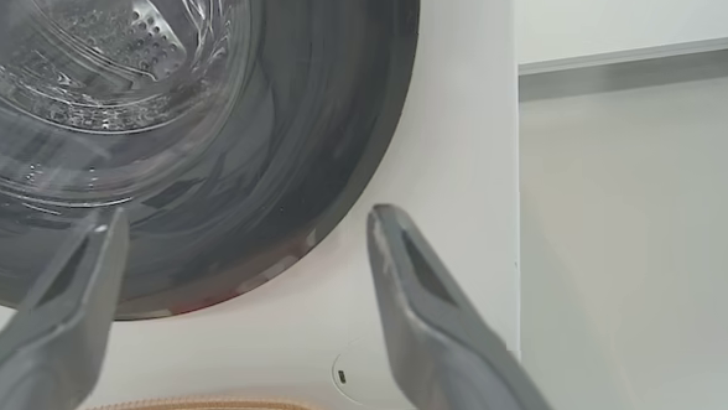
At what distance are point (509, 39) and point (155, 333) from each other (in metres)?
0.362

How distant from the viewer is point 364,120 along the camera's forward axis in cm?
38.6

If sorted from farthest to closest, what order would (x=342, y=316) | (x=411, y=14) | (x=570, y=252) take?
(x=570, y=252) → (x=342, y=316) → (x=411, y=14)

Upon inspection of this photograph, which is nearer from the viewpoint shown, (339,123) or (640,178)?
(339,123)

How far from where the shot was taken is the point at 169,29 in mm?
403

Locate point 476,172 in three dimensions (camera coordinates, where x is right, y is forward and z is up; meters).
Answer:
(0.076, 0.442, 0.023)

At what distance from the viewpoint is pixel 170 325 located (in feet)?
1.657

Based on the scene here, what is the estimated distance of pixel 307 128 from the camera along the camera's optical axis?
39.1 cm

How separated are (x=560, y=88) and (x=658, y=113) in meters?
0.172

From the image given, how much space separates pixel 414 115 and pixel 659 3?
72.1cm

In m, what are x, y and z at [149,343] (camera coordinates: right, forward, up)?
(-0.188, 0.516, -0.122)

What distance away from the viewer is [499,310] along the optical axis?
1.685 feet

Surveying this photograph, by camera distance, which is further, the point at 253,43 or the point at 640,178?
the point at 640,178

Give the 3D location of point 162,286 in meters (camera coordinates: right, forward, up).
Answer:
(-0.149, 0.438, -0.061)

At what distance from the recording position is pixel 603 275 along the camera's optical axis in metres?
0.748

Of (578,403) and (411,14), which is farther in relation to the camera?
(578,403)

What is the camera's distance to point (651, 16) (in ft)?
3.212

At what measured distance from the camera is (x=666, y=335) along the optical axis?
66.6cm

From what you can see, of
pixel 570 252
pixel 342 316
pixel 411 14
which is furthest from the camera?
pixel 570 252

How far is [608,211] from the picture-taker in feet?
2.763

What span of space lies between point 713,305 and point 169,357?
55.9 centimetres

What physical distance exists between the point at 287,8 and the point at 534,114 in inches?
31.38

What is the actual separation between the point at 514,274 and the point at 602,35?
635 millimetres
